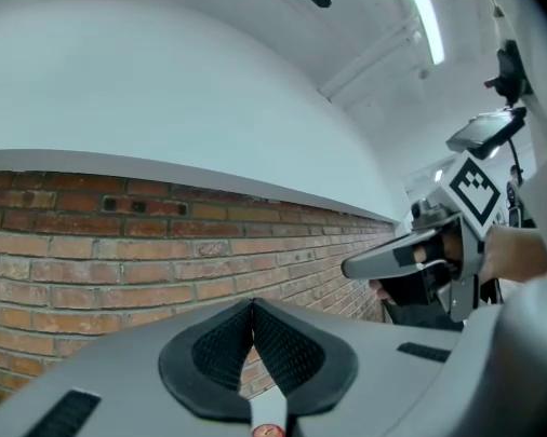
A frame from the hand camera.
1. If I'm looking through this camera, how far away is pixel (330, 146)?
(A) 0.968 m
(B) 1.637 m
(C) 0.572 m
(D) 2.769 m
A
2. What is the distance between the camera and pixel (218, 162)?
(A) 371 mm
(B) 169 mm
A
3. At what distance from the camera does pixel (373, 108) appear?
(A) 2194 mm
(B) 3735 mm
A
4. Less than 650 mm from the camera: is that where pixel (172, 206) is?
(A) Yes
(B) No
A
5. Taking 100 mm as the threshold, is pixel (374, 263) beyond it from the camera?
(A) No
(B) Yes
B
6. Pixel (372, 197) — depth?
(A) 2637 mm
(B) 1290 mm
B
